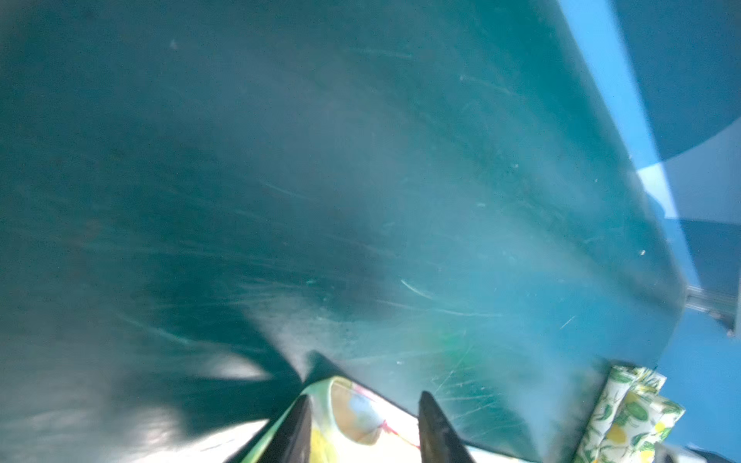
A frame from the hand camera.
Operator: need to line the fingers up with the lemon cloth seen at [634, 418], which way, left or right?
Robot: right
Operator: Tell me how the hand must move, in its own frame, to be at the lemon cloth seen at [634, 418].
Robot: right by 13.2 inches, down by 8.9 inches, forward by 5.2 inches
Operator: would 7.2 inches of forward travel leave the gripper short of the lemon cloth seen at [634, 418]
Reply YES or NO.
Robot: NO
